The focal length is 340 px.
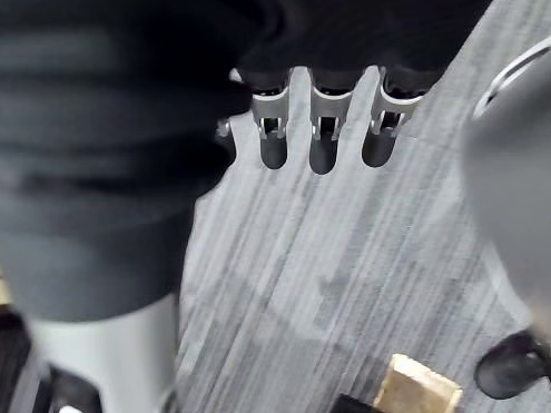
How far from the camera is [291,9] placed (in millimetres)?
62

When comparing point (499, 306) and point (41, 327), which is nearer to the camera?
point (41, 327)

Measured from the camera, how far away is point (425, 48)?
8.4cm

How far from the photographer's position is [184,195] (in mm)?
59

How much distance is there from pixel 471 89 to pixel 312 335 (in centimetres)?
54.7

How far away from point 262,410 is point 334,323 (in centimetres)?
25.3

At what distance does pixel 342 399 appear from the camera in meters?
0.618

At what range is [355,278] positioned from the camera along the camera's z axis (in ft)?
2.143

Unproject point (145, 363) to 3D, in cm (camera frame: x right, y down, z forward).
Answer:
(-2.5, 3.1, 6.4)

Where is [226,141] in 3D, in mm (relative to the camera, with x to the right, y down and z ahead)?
(-10, -13, 70)

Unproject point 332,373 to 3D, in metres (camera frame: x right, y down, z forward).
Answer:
(0.113, 0.330, 0.653)

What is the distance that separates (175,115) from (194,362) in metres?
0.832

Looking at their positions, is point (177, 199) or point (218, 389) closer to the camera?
point (177, 199)

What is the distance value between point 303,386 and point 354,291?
0.226 m

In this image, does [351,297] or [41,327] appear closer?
[41,327]

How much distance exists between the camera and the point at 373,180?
65.6cm

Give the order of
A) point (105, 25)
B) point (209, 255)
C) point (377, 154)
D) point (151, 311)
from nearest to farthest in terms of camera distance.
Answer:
point (105, 25) → point (151, 311) → point (377, 154) → point (209, 255)

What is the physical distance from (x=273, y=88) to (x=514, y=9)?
0.684 m

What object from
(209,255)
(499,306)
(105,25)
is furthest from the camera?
(209,255)

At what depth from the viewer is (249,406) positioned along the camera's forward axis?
71.2 cm

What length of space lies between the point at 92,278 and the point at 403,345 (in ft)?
2.167

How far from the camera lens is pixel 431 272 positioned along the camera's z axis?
0.605 m

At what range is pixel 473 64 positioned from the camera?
2.006 ft
